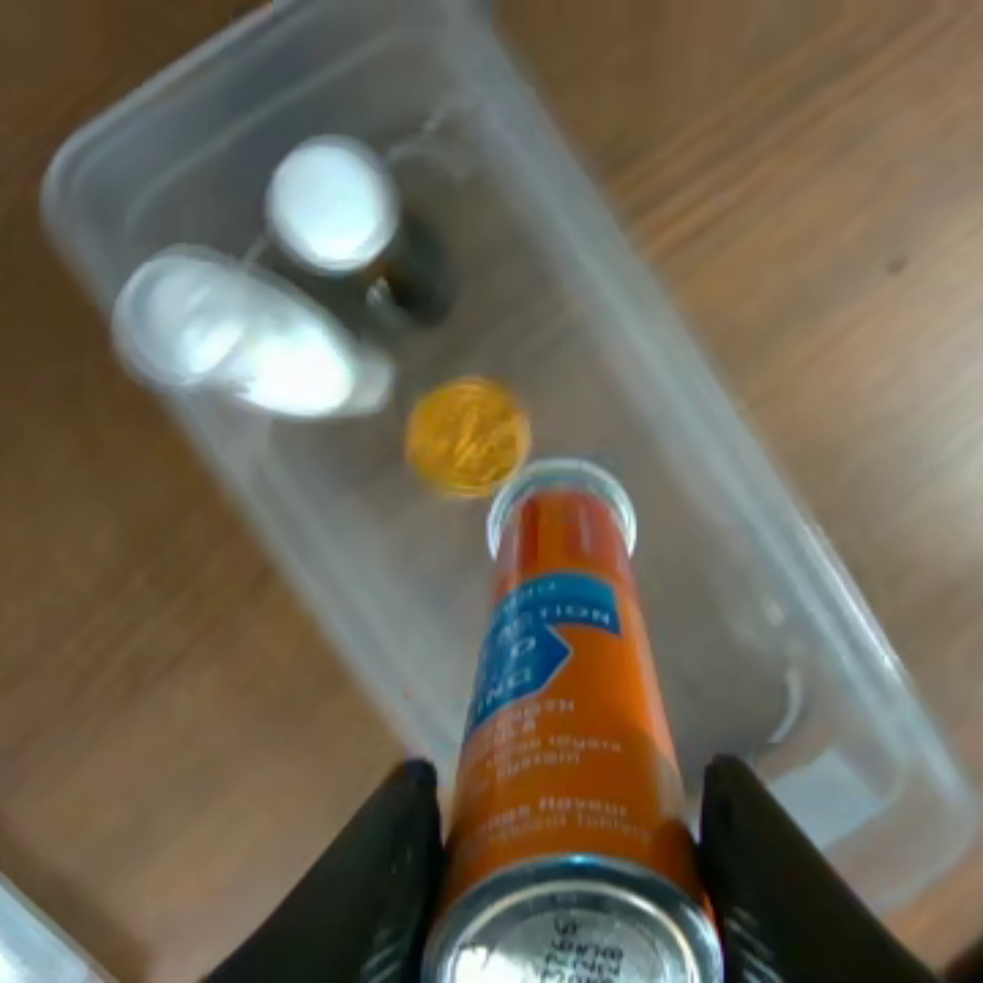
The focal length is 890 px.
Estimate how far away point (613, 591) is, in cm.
13.8
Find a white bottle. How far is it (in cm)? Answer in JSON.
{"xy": [238, 334], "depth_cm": 22.5}
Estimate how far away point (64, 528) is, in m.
0.35
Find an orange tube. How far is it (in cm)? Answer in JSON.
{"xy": [558, 681], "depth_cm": 10.6}
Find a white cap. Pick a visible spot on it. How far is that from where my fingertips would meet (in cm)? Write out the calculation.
Where the fingertips would meet: at (573, 807), depth ≈ 9.5 cm
White cap: at (348, 211), depth ≈ 23.0 cm
Forward = object depth − fingertip depth = 23.0 − 9.5 = 13.5 cm
Right of the fingertips ≈ -6.0 cm
Down from the fingertips ≈ -10.7 cm
Total distance = √(forward² + right² + down²) = √(13.5² + (-6.0)² + (-10.7)²) = 18.2 cm
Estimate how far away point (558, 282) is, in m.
0.35
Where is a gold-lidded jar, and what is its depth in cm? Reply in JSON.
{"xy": [465, 432], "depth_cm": 29.8}
